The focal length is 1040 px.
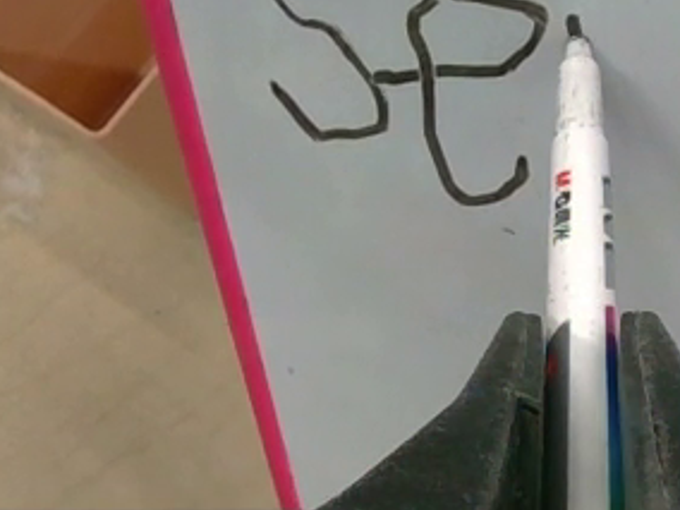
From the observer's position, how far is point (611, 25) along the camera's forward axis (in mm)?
192

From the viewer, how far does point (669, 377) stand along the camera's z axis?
0.361 ft

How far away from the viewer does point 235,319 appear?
269mm

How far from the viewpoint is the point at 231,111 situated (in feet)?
0.750

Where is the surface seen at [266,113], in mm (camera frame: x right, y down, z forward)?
(-14, -30, 227)

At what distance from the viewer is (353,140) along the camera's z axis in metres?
0.226

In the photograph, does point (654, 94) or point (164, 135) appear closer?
point (654, 94)

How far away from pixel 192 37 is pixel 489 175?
66 millimetres

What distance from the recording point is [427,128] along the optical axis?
219 millimetres

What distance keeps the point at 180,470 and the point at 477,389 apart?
0.999 feet

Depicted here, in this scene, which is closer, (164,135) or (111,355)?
(164,135)

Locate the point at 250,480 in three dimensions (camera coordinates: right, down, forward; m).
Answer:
(-0.030, 0.081, 0.395)

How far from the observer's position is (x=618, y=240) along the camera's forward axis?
22.5 cm

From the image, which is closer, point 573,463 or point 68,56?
point 573,463

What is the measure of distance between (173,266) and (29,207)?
0.209 ft

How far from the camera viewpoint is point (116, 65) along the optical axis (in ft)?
1.419

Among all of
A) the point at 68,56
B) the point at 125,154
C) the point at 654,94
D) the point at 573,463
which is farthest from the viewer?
the point at 68,56

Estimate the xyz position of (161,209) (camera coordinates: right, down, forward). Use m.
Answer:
(-0.066, -0.018, 0.430)

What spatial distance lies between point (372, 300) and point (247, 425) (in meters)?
0.159

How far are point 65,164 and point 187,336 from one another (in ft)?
0.289

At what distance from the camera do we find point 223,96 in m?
0.227

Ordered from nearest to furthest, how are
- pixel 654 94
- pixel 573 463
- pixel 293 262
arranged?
pixel 573 463
pixel 654 94
pixel 293 262

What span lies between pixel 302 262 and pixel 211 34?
0.059 m
